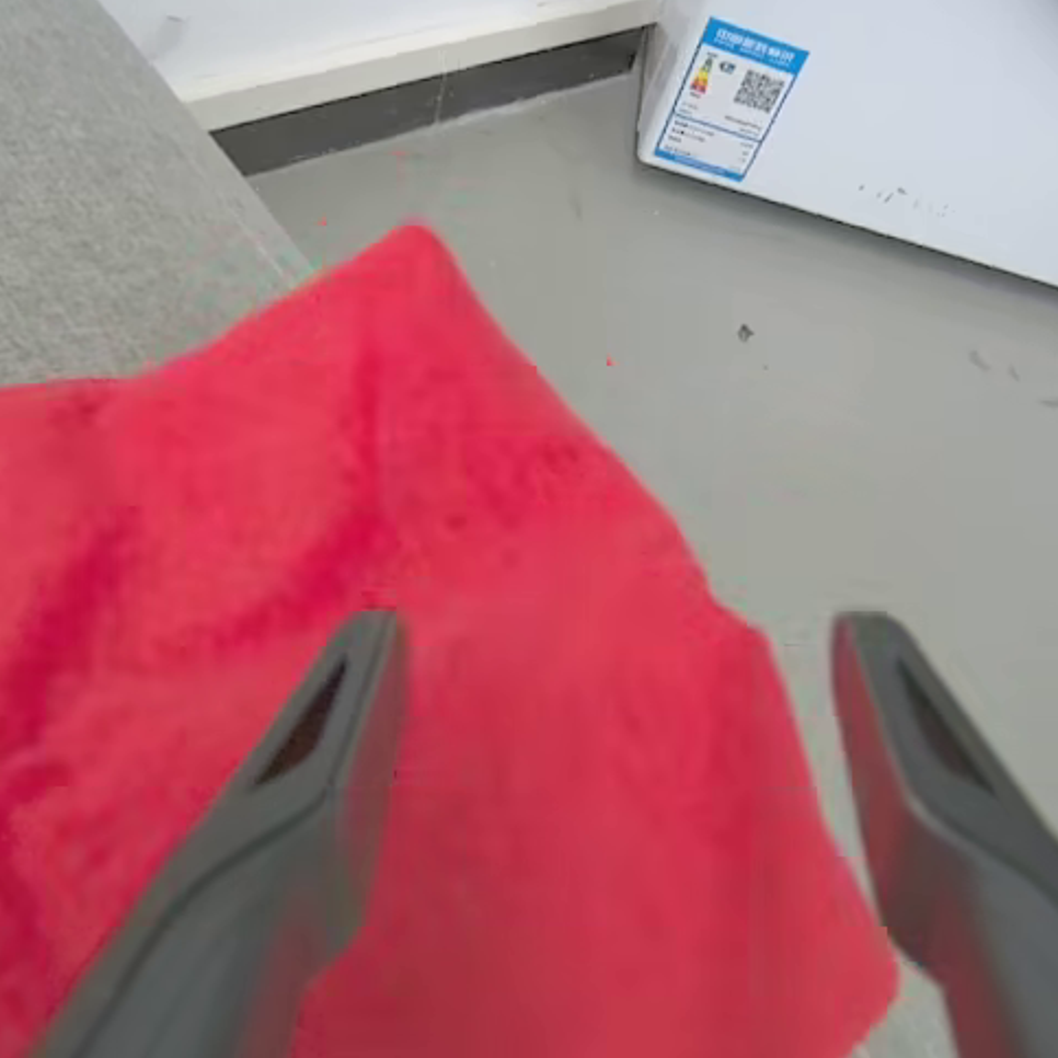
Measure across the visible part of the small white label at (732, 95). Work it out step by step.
True size ≈ 9.3 cm
Endpoints: (703, 170), (757, 36)
Apparent size = √((757 - 703)² + (170 - 36)²) = 144 px
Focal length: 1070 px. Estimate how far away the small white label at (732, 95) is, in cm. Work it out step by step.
Depth = focal length · true size / apparent size = 1070 · 9.3 / 144 = 69.1 cm
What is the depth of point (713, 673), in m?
0.15
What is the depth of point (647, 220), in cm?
75.1
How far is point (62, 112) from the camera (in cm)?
20.9
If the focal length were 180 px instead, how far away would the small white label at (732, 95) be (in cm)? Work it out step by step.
Depth = focal length · true size / apparent size = 180 · 9.3 / 144 = 11.6 cm
